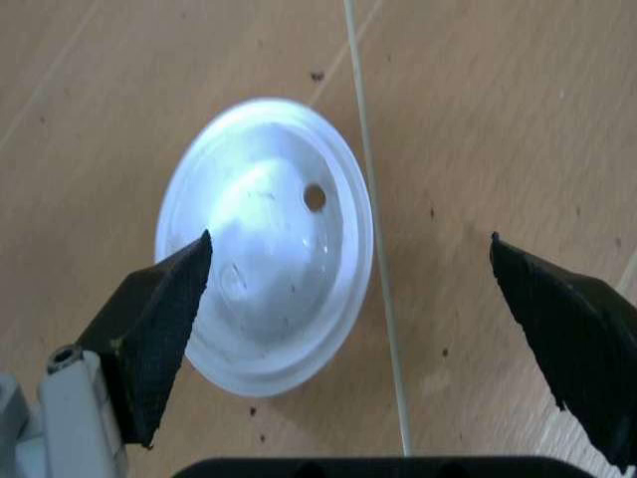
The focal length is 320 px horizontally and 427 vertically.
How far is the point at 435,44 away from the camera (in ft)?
0.554

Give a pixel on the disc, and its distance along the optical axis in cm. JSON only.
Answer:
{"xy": [264, 240], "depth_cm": 15.8}

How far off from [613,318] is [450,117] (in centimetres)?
10.7

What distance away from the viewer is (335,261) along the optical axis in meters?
0.150

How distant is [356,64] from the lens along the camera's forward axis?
0.173 m

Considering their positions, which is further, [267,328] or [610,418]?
[267,328]

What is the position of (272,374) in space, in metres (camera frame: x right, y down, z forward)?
(-0.020, 0.045, 0.140)

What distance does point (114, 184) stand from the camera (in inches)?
7.07

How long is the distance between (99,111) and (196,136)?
67 mm

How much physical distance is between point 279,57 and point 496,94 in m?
0.115

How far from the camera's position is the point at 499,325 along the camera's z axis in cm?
14.1

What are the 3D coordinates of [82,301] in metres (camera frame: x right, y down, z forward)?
(-0.126, 0.025, 0.170)

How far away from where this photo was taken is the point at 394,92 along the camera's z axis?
167mm

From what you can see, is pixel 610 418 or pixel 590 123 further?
pixel 590 123

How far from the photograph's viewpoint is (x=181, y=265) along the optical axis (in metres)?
0.099

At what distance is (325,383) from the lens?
14.7 cm

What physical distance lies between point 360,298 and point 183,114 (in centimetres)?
12.6

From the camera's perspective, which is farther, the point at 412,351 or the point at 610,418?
the point at 412,351
